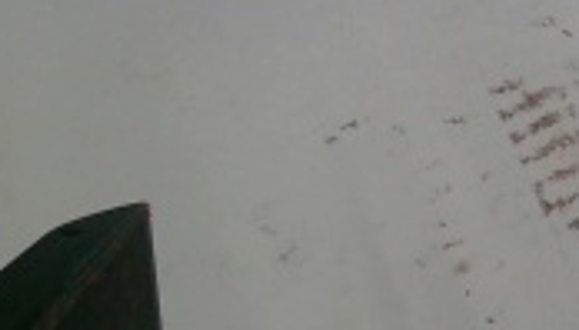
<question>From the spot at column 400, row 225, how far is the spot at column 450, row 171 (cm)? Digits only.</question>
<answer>3.1</answer>
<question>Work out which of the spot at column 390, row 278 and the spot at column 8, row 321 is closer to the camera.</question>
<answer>spot at column 8, row 321</answer>
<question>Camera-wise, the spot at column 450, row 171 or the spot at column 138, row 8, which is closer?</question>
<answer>spot at column 450, row 171</answer>
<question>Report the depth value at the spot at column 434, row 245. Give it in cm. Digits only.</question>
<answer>28.0</answer>
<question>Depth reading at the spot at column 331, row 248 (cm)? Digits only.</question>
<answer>28.7</answer>
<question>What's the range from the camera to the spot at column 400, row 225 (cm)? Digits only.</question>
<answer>28.6</answer>
